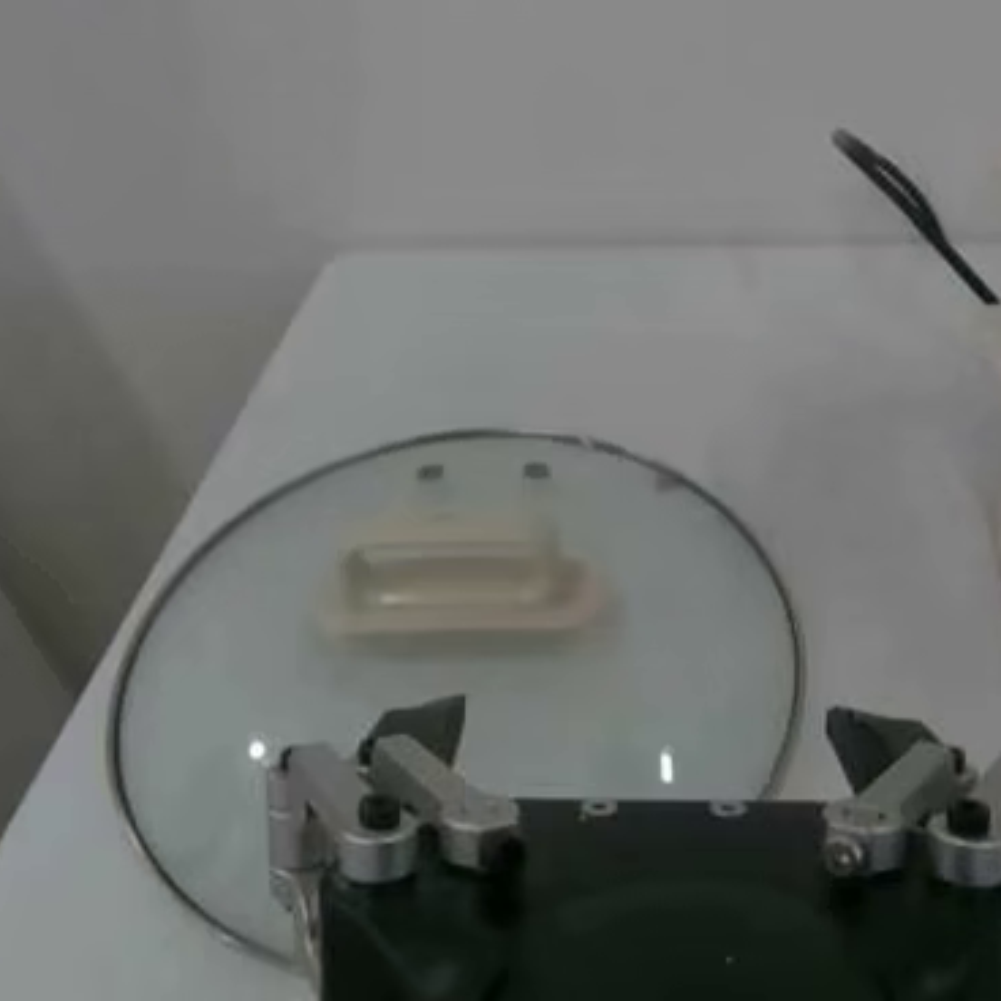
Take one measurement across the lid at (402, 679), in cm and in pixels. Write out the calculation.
True size ≈ 27.8 cm
Edges: (116, 780), (763, 553)
Apparent size = √((763 − 116)² + (780 − 553)²) = 686 px
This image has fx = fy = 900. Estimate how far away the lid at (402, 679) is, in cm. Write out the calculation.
Depth = focal length × true size ÷ apparent size = 900 × 27.8 ÷ 686 = 36.5 cm
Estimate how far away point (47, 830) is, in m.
0.320
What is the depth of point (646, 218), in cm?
63.7
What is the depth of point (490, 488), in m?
0.440
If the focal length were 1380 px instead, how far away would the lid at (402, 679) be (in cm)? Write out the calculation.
Depth = focal length × true size ÷ apparent size = 1380 × 27.8 ÷ 686 = 55.9 cm
